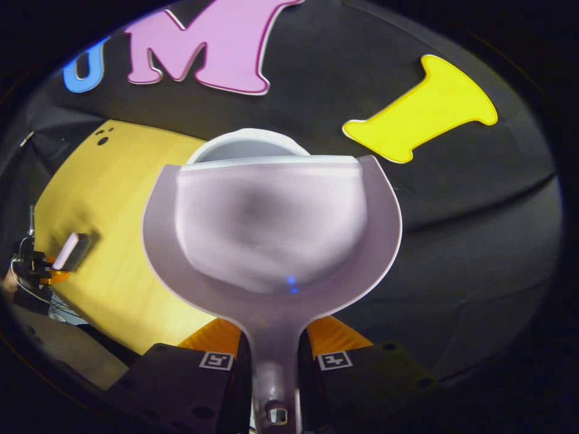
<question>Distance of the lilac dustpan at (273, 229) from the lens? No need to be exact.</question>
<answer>Roughly 163 millimetres.</answer>
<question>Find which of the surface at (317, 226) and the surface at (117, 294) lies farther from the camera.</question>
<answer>The surface at (117, 294).</answer>
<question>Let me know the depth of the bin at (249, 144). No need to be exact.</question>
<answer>Roughly 306 millimetres.</answer>
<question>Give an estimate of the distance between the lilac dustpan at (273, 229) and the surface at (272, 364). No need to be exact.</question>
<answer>Roughly 119 millimetres.</answer>
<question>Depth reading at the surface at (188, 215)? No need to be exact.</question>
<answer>Roughly 158 millimetres.</answer>
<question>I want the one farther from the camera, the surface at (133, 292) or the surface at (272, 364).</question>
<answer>The surface at (133, 292).</answer>
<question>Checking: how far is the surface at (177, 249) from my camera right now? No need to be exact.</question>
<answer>Roughly 142 millimetres.</answer>
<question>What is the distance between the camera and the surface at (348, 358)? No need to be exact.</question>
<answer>Roughly 61 millimetres.</answer>
